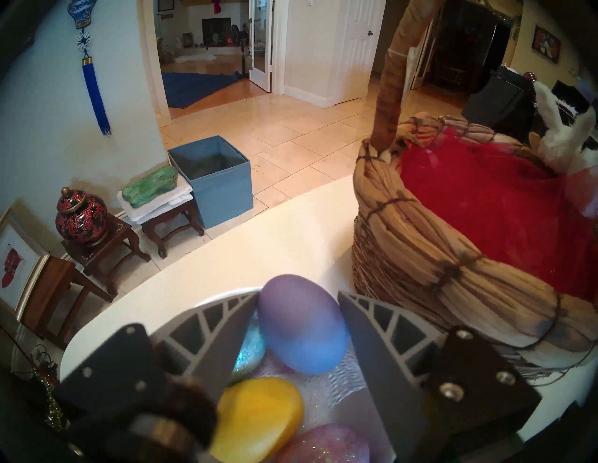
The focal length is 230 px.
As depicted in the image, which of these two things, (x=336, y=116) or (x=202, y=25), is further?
(x=202, y=25)

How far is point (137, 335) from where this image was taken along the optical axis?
67 millimetres

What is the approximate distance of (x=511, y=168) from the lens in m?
0.18

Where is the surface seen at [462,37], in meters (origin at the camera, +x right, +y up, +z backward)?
(3.080, 3.665, -3.239)

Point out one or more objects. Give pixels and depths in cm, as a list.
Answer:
- blue open box (219,188): 112.3 cm
- purple-blue egg (304,327): 10.4 cm
- purple glitter egg (326,444): 8.7 cm
- blue glitter egg (250,350): 11.2 cm
- yellow egg (259,420): 9.2 cm
- red-and-black jar (80,217): 69.6 cm

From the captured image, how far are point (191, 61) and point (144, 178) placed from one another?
4882mm

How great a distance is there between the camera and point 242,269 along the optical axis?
0.21 m

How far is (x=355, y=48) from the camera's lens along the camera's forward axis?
2.55 metres

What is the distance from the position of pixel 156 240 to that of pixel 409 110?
11.727ft

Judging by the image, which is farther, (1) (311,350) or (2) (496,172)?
(2) (496,172)

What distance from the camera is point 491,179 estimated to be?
18.1 cm

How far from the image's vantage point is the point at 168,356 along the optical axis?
7.0cm

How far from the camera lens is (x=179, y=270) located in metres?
0.20

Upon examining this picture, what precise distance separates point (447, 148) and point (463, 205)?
0.196 ft

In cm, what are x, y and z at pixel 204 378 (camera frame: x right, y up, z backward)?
(-3.0, -4.7, -6.7)

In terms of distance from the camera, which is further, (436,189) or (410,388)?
(436,189)

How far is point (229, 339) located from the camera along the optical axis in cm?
8.9

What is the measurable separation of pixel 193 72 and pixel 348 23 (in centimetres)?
298.8
